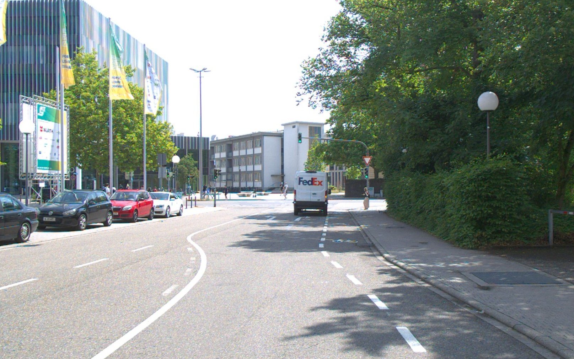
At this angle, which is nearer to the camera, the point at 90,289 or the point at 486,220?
the point at 90,289

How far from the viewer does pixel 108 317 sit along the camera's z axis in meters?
6.92

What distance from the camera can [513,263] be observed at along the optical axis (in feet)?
36.6

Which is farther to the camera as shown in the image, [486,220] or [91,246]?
[91,246]

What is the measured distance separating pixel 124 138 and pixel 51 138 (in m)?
20.0

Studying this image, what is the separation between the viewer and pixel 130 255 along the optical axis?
44.3 feet

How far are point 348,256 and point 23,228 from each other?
993cm

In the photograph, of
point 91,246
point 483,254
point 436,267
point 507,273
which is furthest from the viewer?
point 91,246

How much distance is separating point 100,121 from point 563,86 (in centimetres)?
3681

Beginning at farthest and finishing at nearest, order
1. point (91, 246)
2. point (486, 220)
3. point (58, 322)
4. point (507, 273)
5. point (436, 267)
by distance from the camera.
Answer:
1. point (91, 246)
2. point (486, 220)
3. point (436, 267)
4. point (507, 273)
5. point (58, 322)

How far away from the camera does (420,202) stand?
21.9 metres

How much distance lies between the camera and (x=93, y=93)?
47.5 meters

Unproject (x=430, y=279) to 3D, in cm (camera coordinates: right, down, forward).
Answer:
(243, 161, 963)

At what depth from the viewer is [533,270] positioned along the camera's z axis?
33.6ft

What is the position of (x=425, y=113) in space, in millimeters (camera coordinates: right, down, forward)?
(5710, -2585, 23507)

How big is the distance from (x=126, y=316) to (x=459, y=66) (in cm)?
2030

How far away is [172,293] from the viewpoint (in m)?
8.41

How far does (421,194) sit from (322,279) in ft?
45.8

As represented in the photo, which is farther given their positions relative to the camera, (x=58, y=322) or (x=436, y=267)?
(x=436, y=267)

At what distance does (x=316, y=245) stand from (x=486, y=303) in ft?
28.4

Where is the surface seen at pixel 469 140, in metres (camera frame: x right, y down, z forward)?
(6.79, -1.40, 21.14)

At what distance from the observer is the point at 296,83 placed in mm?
37177

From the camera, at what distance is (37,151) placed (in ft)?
85.8
